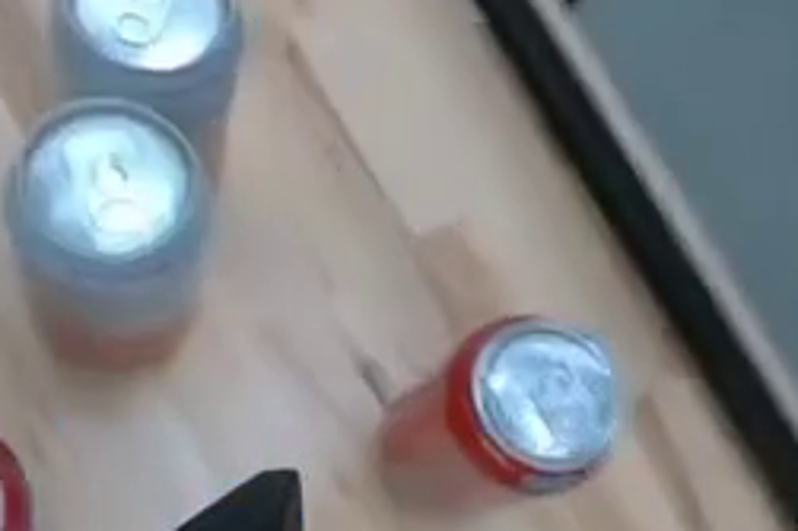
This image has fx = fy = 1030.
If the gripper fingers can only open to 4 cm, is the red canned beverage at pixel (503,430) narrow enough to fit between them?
No.
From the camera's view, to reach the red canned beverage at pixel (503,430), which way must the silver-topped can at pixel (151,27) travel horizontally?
right
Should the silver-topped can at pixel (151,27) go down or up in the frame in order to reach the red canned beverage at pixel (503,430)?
down
